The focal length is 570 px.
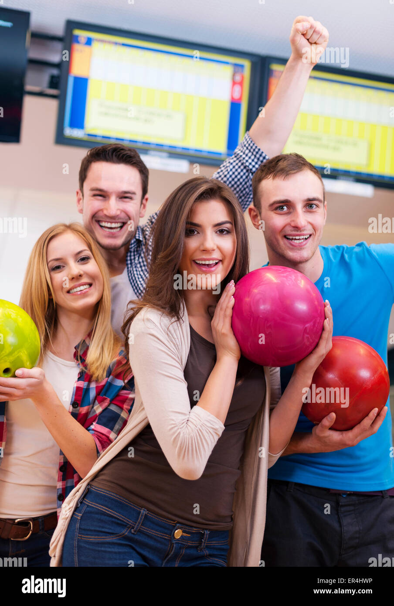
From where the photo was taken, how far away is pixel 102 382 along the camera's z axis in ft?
6.40

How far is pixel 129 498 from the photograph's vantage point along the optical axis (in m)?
1.53

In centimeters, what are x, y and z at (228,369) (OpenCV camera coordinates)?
(8, 18, 152)

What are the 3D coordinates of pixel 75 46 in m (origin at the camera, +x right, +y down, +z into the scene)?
(-0.59, -1.25, 2.79)

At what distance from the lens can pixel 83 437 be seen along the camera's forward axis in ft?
5.92

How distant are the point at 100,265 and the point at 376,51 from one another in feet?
6.60

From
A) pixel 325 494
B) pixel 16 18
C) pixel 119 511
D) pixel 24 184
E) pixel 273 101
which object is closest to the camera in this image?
pixel 119 511

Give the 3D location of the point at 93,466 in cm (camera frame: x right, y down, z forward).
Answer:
(-31, 49, 170)

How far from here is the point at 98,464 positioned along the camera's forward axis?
162 centimetres

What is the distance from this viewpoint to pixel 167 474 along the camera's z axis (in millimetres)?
1553

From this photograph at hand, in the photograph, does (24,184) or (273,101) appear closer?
(273,101)

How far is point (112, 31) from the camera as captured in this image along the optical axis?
281 centimetres

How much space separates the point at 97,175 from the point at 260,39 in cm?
127

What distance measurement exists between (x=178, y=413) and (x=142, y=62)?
81.5 inches

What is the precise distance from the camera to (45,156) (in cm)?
325

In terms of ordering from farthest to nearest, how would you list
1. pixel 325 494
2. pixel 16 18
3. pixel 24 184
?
pixel 24 184 → pixel 16 18 → pixel 325 494

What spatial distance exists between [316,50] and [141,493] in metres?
1.65

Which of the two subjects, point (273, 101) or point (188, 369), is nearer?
point (188, 369)

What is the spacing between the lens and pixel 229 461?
1608 mm

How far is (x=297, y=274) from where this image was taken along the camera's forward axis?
1625 millimetres

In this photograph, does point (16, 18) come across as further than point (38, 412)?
Yes

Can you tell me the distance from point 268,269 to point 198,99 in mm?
1578

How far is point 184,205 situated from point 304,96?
1703 millimetres
